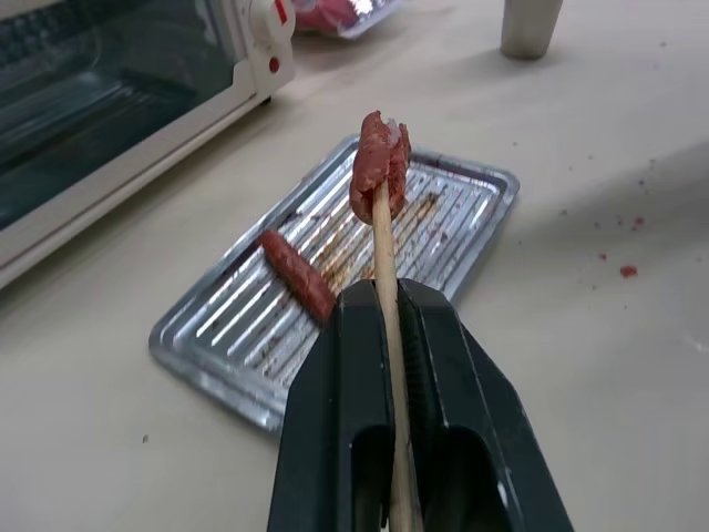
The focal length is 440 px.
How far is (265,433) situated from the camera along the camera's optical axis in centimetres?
18.9

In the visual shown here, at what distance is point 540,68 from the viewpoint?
1.376 ft

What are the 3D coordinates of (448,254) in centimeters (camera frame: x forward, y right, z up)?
(25.3, 5.7, 0.8)

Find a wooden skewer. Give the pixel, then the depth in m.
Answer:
[384, 249], 0.107 m

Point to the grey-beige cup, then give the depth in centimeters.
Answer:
(530,27), 41.6 centimeters

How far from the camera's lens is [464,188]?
0.296 metres

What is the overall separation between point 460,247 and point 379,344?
19.7cm

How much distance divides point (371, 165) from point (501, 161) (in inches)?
8.56

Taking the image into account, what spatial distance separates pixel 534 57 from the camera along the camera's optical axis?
0.435 m

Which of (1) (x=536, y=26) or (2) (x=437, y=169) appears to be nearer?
(2) (x=437, y=169)

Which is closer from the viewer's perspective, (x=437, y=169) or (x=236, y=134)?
(x=437, y=169)

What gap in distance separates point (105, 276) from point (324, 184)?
0.513 feet

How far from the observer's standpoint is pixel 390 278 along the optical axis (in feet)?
0.310

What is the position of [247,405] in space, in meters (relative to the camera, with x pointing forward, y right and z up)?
(0.194, -0.047, -0.062)

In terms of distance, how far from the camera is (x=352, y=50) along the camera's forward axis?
1.579 ft

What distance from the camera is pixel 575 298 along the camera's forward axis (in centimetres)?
23.3

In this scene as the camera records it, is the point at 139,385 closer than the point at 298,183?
Yes

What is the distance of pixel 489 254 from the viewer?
257 millimetres

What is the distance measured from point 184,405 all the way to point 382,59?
1.332 feet
